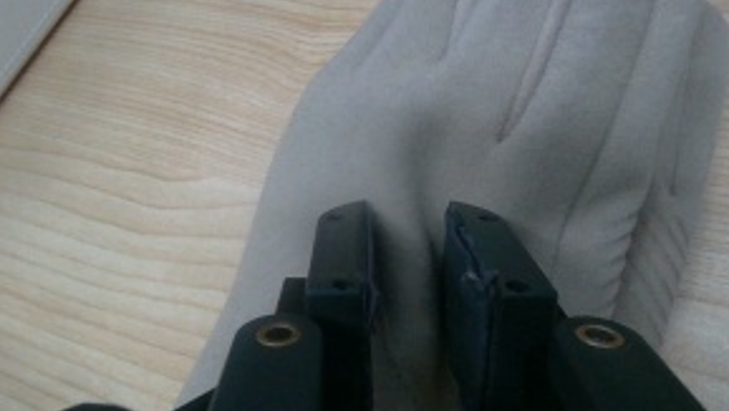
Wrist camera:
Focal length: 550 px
[INFO] depth diff the surface at [422, 409] - the surface at [314, 366]: 3.2 cm
[INFO] the glove at [523, 76] observed depth: 11.8 cm
[INFO] camera distance the surface at [470, 86] minus the surface at [326, 223]: 2.4 cm
